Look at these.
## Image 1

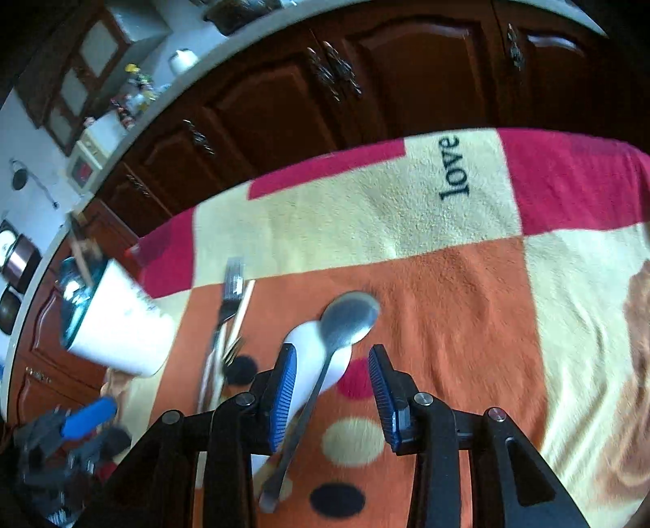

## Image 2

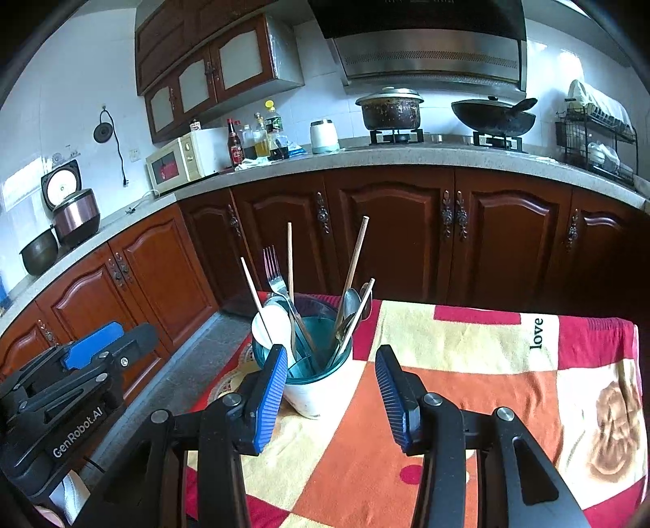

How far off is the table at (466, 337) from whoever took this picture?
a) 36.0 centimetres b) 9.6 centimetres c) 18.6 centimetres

a)

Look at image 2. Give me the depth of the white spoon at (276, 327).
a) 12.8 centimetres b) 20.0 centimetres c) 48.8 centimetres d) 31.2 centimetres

d)

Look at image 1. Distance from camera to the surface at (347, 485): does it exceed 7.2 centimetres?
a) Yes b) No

a)

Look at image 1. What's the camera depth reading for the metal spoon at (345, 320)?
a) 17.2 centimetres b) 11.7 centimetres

a)

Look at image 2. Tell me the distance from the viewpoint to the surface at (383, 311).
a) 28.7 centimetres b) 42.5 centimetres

b)

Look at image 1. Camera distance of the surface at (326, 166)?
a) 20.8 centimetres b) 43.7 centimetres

a)

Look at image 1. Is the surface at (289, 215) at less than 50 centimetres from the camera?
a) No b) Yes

b)

